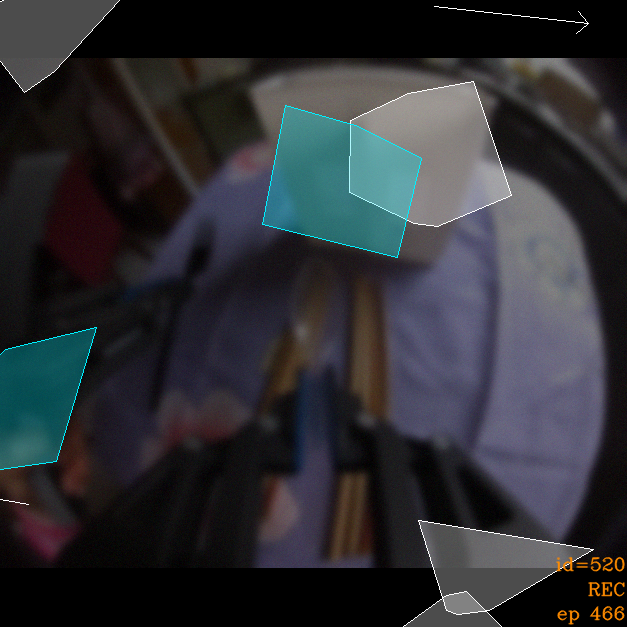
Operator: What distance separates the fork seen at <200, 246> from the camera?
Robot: 18.6 cm
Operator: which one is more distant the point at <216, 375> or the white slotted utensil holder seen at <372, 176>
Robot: The point at <216, 375>
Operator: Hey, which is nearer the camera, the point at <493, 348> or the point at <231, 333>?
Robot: The point at <493, 348>
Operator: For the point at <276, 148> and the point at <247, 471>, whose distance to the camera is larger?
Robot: The point at <276, 148>
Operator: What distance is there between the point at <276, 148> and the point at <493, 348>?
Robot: 23.0 cm
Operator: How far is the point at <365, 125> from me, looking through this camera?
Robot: 10.2 cm
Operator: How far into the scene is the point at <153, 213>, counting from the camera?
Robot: 171.5 cm
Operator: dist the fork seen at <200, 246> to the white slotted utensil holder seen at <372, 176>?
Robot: 14.9 cm
